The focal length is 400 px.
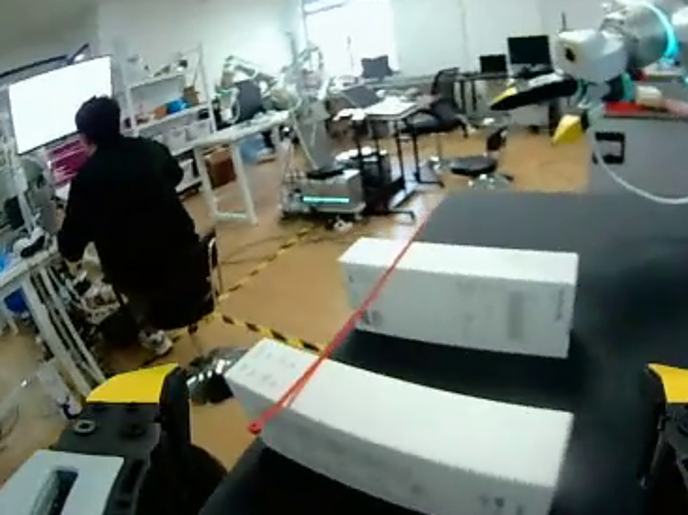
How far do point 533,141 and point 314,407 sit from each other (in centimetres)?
449.7

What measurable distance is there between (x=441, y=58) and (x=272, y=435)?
5.697 meters

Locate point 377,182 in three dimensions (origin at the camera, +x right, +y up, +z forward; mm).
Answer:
(256, 575, 3010)

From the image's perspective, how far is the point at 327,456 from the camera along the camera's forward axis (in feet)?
1.019

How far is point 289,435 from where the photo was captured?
32.8 centimetres

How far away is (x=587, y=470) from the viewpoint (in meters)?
0.269

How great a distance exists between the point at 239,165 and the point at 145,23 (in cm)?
276.6

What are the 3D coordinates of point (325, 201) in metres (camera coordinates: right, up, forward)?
(-0.140, 0.405, 2.878)

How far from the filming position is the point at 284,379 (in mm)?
323

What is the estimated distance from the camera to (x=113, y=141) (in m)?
1.326

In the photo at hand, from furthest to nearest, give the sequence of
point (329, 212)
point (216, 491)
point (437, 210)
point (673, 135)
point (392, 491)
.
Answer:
point (329, 212), point (673, 135), point (437, 210), point (216, 491), point (392, 491)

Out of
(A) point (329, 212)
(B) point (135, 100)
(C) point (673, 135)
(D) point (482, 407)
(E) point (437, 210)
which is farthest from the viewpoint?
(B) point (135, 100)

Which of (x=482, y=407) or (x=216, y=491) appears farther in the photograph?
(x=216, y=491)

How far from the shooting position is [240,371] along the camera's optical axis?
341mm

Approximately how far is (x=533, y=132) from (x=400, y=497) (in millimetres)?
4978

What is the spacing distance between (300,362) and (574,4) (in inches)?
211.50

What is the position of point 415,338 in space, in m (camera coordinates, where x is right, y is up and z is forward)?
(0.088, -0.104, 0.495)

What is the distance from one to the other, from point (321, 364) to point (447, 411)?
0.117m

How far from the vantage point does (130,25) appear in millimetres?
3676

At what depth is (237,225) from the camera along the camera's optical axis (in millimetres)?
3293

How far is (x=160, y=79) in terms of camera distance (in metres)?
3.892

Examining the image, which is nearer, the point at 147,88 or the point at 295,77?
the point at 295,77

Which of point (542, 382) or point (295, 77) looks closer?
point (542, 382)
